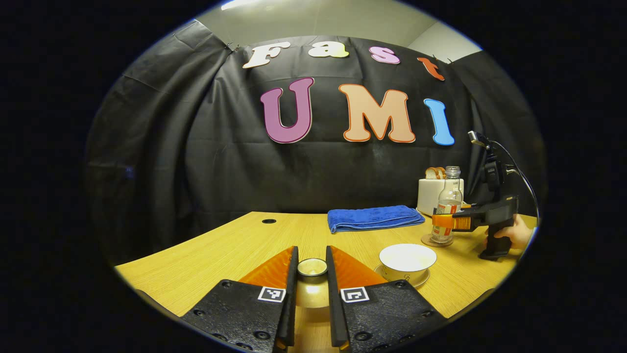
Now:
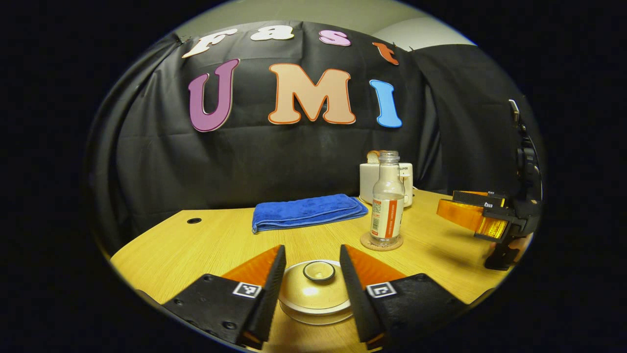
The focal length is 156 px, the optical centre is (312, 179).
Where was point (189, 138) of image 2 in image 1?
[266, 147]
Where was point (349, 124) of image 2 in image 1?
[410, 142]
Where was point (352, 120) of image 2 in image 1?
[413, 139]
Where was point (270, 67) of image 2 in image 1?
[339, 87]
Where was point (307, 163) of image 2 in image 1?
[375, 176]
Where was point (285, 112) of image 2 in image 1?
[358, 130]
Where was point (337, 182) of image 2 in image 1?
[399, 194]
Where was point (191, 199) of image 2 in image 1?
[262, 202]
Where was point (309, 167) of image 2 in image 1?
[376, 180]
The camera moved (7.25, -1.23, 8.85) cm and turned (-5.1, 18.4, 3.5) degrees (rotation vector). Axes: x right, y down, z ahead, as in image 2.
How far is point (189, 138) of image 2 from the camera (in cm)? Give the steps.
Same point in image 1: (266, 147)
Lens distortion: too large to triangulate
Depth ≈ 45.8 cm
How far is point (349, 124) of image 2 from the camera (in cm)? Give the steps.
Same point in image 1: (410, 142)
Lens distortion: too large to triangulate
Depth ≈ 58.4 cm
